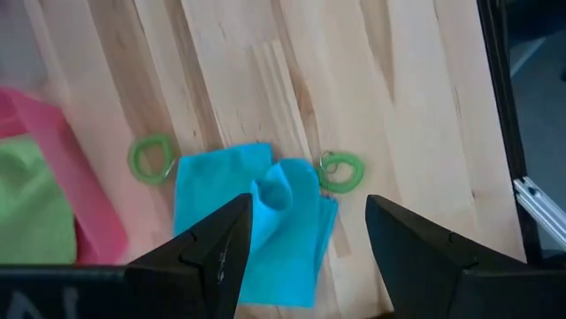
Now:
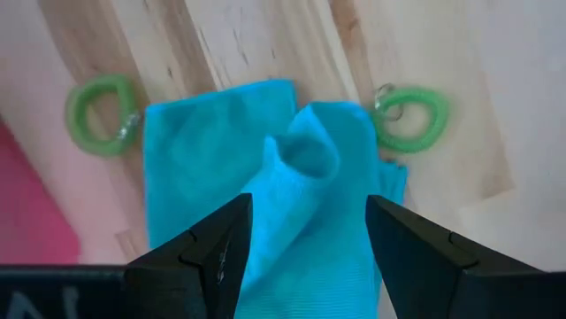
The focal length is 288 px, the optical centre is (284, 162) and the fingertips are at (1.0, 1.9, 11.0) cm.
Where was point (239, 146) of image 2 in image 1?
[235, 184]
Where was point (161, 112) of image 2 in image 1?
[188, 160]
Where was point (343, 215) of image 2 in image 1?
[296, 229]
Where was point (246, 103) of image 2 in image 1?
[241, 157]
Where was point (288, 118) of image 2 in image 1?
[266, 169]
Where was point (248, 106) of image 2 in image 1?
[242, 160]
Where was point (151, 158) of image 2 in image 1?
[180, 188]
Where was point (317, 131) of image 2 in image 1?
[283, 178]
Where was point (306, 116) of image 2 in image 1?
[277, 168]
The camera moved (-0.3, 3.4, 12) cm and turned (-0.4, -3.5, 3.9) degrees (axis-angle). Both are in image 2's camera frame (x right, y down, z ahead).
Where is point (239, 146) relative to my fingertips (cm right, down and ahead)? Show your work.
Same point in image 1: (235, 184)
Lens distortion: small
Without the rotation = (235, 184) rotated by (0.4, 3.5, -3.9) degrees = (254, 184)
Parallax in y = 184 - 146 = 38 px
Pixels from centre = 184 - 162 = 22 px
Depth = (focal length * move down - pixels from centre * move ahead) / parallax = (288 * 3.4 - 22 * 12) / 38 = (979.2 - 264) / 38 = 715.2 / 38 = 18.8 cm
Right of the camera = (x - centre x) * depth / focal length = (239 - 284) * 18.8 / 288 = -2.9 cm
Down from the camera = (y - centre y) * depth / focal length = (146 - 162) * 18.8 / 288 = -1.0 cm
From the fingertips = (right, down, depth) - fingertips = (-2.9, -1.0, 18.8) - (1.0, 1.9, 11.0) = (-3.9, -2.9, 7.8) cm
If I closed now, would that point be between the fingertips? no
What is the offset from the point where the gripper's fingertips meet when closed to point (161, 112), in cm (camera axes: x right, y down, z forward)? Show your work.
Same point in image 1: (188, 160)
Lens distortion: small
Without the rotation = (188, 160) rotated by (0.4, 3.5, -3.9) degrees = (207, 164)
Parallax in y = 164 - 112 = 52 px
Pixels from centre = 164 - 162 = 2 px
Depth = (focal length * move down - pixels from centre * move ahead) / parallax = (288 * 3.4 - 2 * 12) / 52 = (979.2 - 24) / 52 = 955.2 / 52 = 18.4 cm
Right of the camera = (x - centre x) * depth / focal length = (161 - 284) * 18.4 / 288 = -7.9 cm
Down from the camera = (y - centre y) * depth / focal length = (112 - 162) * 18.4 / 288 = -3.2 cm
From the fingertips = (right, down, depth) - fingertips = (-7.9, -3.2, 18.4) - (1.0, 1.9, 11.0) = (-8.9, -5.1, 7.4) cm
If I closed now, would that point be between the fingertips? no
